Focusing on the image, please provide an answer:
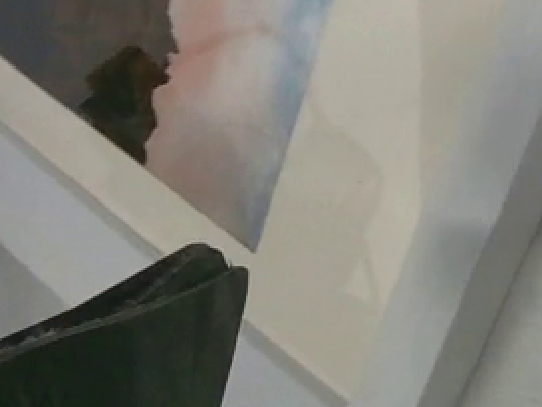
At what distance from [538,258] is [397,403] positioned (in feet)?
0.187

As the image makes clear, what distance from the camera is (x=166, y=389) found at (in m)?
0.121

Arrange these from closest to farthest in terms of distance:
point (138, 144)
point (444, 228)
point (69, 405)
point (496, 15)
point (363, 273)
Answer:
1. point (69, 405)
2. point (496, 15)
3. point (444, 228)
4. point (363, 273)
5. point (138, 144)

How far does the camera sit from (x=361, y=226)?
0.234m

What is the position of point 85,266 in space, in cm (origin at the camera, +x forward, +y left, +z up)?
(32.4, 6.1, -2.1)

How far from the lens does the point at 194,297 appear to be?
0.130 metres

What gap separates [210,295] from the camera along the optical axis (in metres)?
0.137

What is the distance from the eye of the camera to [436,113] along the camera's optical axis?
210 mm

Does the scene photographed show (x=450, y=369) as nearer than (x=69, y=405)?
No

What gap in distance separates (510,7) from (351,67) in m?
0.050

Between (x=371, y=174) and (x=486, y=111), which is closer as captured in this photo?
(x=486, y=111)

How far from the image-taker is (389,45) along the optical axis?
21.6 cm

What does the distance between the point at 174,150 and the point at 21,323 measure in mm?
120

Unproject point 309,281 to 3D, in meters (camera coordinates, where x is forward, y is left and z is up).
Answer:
(0.251, -0.012, -0.022)

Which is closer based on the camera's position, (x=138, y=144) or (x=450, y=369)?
(x=450, y=369)

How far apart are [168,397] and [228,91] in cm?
14.9

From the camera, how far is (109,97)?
0.973 ft

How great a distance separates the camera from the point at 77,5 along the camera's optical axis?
30.0 centimetres

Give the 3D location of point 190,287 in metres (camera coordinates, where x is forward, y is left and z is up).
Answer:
(0.129, 0.011, -0.012)

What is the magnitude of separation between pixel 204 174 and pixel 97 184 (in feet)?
0.176

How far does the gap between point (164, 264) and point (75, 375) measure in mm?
40

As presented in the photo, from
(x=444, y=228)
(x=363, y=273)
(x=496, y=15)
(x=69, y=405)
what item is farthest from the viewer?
(x=363, y=273)

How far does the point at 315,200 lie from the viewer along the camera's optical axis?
243 mm
